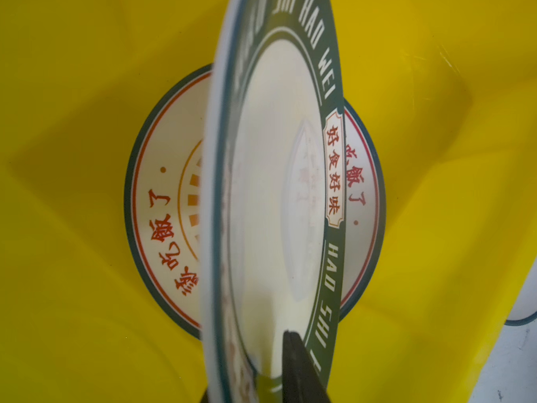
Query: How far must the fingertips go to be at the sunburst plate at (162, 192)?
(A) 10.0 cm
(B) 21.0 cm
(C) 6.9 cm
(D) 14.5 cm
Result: (A) 10.0 cm
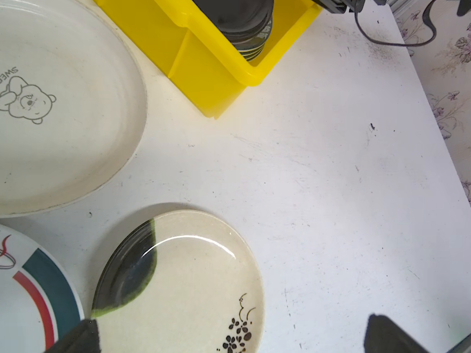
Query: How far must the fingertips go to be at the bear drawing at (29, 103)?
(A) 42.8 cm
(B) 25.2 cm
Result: (B) 25.2 cm
